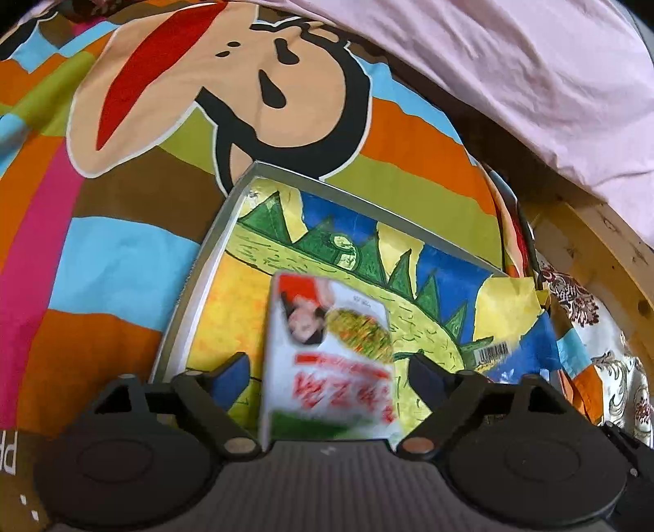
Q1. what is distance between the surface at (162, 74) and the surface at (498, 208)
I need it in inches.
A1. 18.2

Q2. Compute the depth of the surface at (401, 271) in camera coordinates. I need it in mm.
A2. 276

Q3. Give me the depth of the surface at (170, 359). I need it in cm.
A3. 13.1

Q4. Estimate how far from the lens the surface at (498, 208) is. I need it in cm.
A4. 40.3

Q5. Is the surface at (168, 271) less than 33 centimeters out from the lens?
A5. Yes

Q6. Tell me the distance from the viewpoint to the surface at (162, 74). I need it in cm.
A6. 18.5

